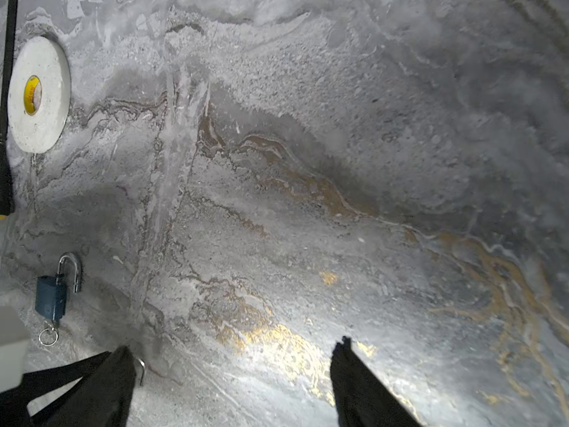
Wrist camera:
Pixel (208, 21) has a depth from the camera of 194 millimeters.
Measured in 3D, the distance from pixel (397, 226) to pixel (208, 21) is 181 millimeters.
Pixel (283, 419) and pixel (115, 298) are 169 millimeters apart.
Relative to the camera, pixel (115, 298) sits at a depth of 239 millimeters.
